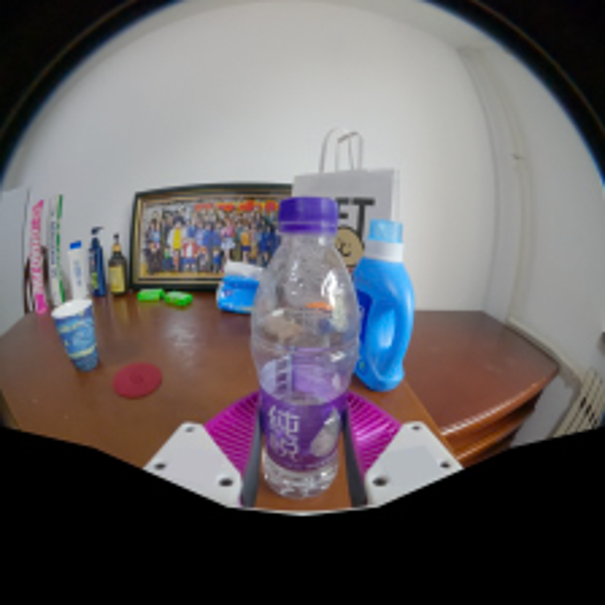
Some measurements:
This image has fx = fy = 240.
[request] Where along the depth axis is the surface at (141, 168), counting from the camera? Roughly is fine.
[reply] Around 61 cm.
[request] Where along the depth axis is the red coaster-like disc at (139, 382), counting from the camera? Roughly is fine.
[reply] Around 27 cm.
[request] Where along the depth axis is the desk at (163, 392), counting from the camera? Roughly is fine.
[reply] Around 27 cm.
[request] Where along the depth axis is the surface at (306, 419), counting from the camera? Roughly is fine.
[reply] Around 10 cm.
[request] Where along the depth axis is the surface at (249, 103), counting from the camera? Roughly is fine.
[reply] Around 61 cm.
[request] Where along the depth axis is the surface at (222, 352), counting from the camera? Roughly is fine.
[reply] Around 39 cm.
